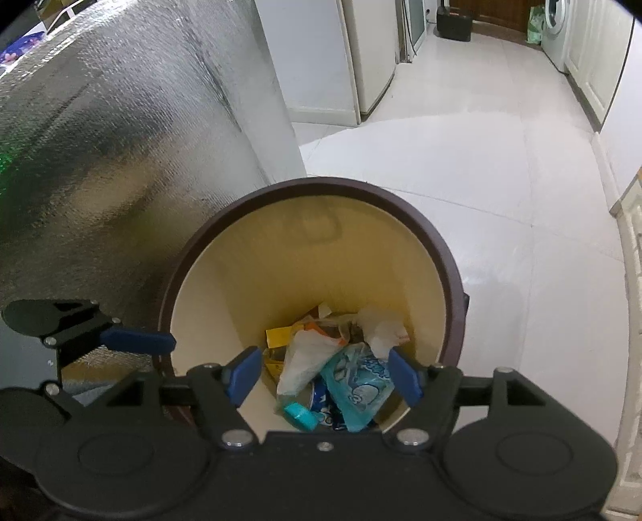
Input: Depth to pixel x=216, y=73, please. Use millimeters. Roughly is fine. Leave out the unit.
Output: 283
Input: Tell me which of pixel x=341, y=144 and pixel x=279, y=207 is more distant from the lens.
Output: pixel x=341, y=144
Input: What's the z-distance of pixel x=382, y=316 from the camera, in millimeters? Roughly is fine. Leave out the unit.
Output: 364
